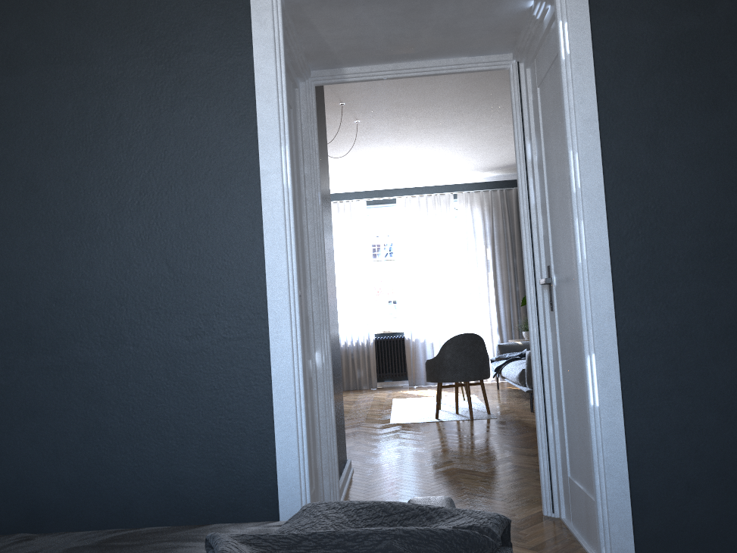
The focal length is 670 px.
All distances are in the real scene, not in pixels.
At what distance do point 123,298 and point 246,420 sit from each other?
62cm

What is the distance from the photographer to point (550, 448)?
3155mm

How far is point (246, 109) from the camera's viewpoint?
2405 mm

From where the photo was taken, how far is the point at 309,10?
2710 millimetres

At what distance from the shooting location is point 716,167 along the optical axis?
2306 mm

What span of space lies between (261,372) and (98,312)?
2.06 feet

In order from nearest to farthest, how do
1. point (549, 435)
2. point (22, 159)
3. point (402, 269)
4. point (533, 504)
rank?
point (22, 159)
point (549, 435)
point (533, 504)
point (402, 269)

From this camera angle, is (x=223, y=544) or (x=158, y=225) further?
(x=158, y=225)

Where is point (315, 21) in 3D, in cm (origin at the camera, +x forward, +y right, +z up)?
(281, -22, 106)

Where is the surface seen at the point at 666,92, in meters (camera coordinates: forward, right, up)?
(2.33, 1.03, 0.63)

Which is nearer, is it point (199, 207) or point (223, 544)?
point (223, 544)

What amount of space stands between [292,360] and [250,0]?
1283mm

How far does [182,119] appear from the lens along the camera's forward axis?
241 centimetres

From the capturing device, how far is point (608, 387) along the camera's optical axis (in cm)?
225

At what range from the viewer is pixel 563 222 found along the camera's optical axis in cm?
281

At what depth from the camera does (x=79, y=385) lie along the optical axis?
93.3 inches

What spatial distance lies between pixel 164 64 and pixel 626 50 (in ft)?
5.36

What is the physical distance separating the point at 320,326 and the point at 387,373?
6.64 meters

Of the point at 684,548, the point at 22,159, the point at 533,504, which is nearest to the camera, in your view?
the point at 684,548

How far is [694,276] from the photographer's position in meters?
2.29

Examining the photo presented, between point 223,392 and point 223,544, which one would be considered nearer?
point 223,544

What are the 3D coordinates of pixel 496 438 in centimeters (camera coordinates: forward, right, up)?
(525, 100, -127)

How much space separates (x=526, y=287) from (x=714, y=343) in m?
1.08
